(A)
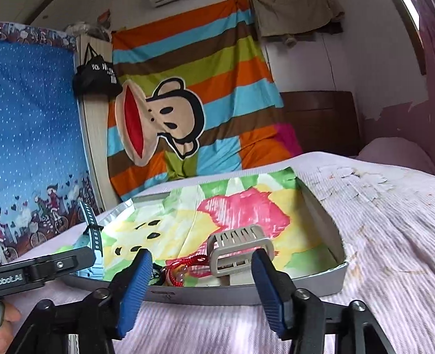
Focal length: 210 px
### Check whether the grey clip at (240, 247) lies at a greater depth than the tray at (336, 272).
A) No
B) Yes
B

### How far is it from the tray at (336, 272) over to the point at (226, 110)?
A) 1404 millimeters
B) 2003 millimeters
A

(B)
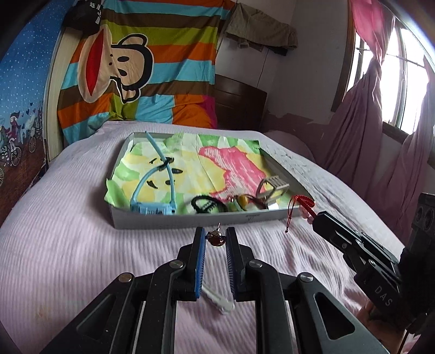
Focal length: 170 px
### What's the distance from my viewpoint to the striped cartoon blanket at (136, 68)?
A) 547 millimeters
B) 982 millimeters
B

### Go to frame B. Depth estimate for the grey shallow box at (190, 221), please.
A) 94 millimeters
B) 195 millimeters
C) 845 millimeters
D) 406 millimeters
B

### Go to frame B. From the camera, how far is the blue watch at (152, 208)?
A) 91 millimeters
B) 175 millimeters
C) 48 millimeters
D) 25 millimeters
B

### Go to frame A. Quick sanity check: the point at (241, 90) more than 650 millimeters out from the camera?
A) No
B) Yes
B

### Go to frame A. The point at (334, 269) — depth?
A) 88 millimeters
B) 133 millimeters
B

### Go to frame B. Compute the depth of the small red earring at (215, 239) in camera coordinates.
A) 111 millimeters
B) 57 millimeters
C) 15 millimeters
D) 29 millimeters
A

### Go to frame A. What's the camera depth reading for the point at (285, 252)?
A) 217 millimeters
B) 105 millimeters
A

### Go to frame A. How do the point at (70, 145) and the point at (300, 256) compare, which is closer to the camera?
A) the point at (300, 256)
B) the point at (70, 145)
A

